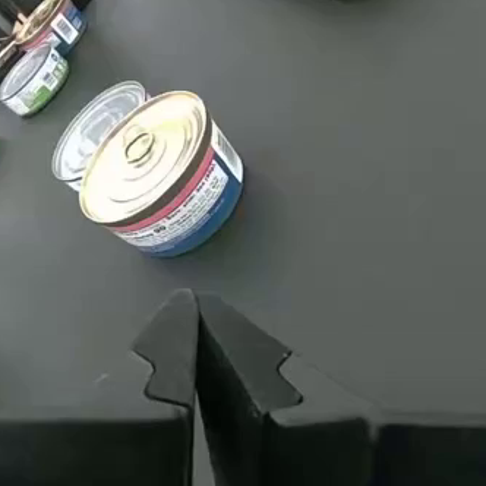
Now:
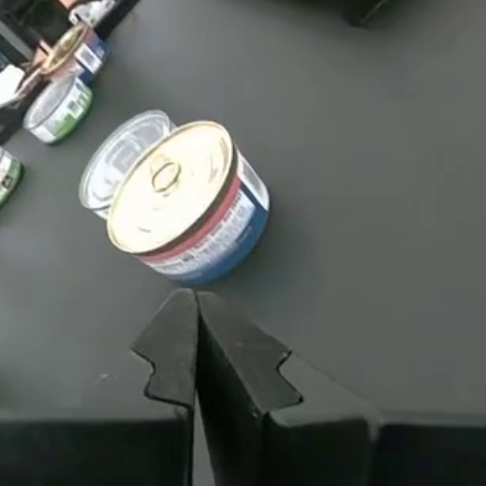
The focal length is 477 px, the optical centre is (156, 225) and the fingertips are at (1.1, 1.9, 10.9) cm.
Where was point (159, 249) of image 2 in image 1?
[130, 219]
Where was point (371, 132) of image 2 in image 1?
[346, 104]
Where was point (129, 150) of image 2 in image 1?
[103, 121]
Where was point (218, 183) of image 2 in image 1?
[191, 153]
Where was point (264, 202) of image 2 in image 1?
[238, 174]
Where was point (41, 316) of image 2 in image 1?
[13, 291]
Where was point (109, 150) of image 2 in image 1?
[83, 121]
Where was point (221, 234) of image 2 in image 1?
[194, 205]
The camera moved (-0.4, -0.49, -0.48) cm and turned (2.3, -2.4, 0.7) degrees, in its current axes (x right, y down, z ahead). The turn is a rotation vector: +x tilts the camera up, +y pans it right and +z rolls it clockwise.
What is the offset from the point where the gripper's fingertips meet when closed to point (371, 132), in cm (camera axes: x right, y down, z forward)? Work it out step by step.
Same point in image 1: (346, 104)
Lens distortion: small
With the camera's turn undone = (346, 104) rotated by (-2.3, 2.4, -0.7) degrees = (366, 120)
Disparity in y = 120 - 132 = -12 px
Pixels from centre = 120 - 225 = -105 px
Depth = (focal length * move down - pixels from centre * move ahead) / disparity = (477 * (-0.49) - (-105) * (-0.48)) / (-12) = (-233.73 - 50.4) / (-12) = -284.13 / (-12) = 23.7 cm
Right of the camera = (x - centre x) * depth / focal length = (371 - 156) * 23.7 / 477 = 10.7 cm
Down from the camera = (y - centre y) * depth / focal length = (132 - 225) * 23.7 / 477 = -4.6 cm
From the fingertips = (right, down, depth) - fingertips = (10.7, -4.6, 23.7) - (1.1, 1.9, 10.9) = (9.6, -6.5, 12.8) cm
Is that point where the fingertips would close? no
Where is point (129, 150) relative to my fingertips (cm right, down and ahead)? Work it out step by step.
Same point in image 1: (103, 121)
Lens distortion: small
With the camera's turn undone = (103, 121) rotated by (-2.3, 2.4, -0.7) degrees = (122, 142)
Disparity in y = 142 - 150 = -8 px, too small to triangulate
Depth ≈ 34.7 cm
Right of the camera = (x - centre x) * depth / focal length = (129 - 156) * 34.7 / 477 = -2.0 cm
Down from the camera = (y - centre y) * depth / focal length = (150 - 225) * 34.7 / 477 = -5.5 cm
From the fingertips = (right, down, depth) - fingertips = (-2.0, -5.5, 34.7) - (1.1, 1.9, 10.9) = (-3.1, -7.4, 23.8) cm
Is that point where the fingertips would close? no
